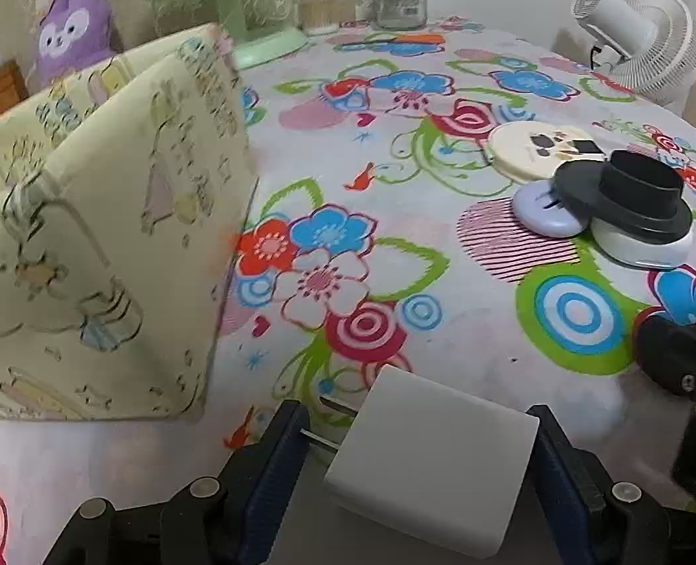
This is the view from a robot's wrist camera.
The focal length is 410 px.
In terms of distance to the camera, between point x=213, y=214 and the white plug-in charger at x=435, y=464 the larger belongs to point x=213, y=214.
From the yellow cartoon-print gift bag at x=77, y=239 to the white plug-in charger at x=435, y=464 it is 97 mm.
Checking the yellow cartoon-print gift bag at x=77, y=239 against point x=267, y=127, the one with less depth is the yellow cartoon-print gift bag at x=77, y=239.
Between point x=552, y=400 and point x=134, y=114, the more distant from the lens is point x=552, y=400.
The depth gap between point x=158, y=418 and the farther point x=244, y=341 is 20 mm.
